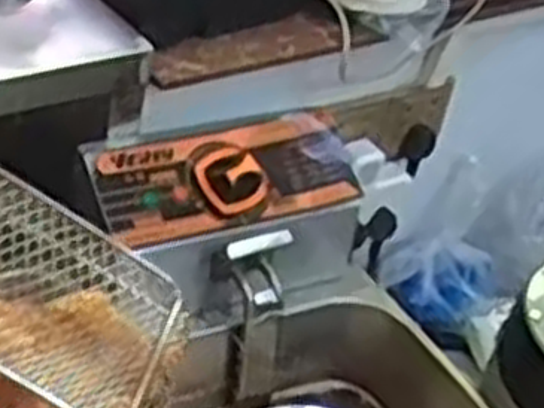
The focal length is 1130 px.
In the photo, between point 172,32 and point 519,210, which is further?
point 519,210

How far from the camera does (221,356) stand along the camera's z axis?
89.3 cm

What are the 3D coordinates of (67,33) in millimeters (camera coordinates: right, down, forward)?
(-157, -132, 855)

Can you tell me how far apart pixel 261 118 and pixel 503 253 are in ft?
1.440

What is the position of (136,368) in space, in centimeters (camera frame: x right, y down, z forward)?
(-5.5, 6.7, 45.7)

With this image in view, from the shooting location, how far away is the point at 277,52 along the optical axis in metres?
0.926

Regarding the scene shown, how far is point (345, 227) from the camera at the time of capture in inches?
39.50

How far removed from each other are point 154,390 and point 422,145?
71.4cm

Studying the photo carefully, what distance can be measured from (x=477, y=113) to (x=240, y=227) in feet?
2.583

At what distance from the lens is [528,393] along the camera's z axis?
843mm

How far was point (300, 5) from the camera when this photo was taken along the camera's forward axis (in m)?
0.965

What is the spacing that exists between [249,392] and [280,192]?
160 mm

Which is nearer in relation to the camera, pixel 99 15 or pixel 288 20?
pixel 99 15

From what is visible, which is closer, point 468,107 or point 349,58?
point 349,58

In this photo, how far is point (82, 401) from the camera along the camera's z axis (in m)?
0.432

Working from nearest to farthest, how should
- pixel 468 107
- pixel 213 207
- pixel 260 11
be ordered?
pixel 213 207 → pixel 260 11 → pixel 468 107

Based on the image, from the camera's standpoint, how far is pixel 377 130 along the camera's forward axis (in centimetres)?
106.9

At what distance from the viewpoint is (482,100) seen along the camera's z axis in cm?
155.1

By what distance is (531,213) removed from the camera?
48.41 inches

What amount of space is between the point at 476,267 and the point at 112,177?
47.2 centimetres

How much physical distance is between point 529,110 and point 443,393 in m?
0.714

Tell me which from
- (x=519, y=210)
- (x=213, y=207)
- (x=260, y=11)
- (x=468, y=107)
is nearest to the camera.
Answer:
(x=213, y=207)

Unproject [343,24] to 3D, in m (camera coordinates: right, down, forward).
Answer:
(0.059, -0.150, 0.948)
